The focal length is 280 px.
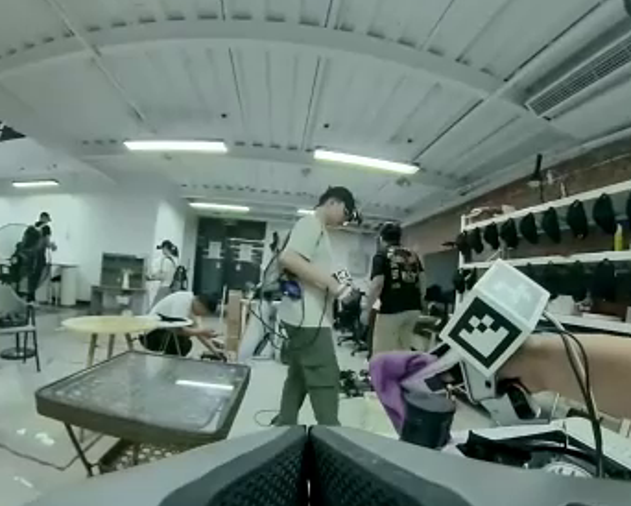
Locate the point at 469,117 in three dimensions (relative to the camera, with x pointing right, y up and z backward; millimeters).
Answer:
(1768, 1597, -2899)

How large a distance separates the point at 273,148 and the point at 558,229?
3503 millimetres

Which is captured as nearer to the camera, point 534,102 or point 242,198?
point 534,102

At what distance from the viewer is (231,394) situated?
2.951 ft

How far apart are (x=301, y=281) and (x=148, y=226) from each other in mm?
3958

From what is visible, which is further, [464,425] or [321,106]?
[321,106]

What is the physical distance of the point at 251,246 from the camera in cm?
502.5

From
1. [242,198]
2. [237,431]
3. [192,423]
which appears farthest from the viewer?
[242,198]

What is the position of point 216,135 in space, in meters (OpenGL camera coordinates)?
(-1.323, 1.626, -3.587)

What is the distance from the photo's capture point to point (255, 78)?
250.1 centimetres

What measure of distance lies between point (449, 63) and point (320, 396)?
2.761 metres

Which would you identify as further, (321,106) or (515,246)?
(321,106)

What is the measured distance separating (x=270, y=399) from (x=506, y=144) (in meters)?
3.880

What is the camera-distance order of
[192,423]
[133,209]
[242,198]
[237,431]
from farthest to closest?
1. [242,198]
2. [133,209]
3. [237,431]
4. [192,423]

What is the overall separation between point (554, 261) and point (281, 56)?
276.4 cm

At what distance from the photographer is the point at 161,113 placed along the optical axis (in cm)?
291.8

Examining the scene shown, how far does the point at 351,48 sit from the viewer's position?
6.321 ft

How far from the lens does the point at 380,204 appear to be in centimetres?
499.8

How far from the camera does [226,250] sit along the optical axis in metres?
4.946

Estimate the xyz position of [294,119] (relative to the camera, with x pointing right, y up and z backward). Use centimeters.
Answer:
(-24.5, 163.1, -325.9)

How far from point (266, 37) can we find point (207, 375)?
2.248 m

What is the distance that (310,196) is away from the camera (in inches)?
207.06

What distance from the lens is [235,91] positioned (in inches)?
105.64
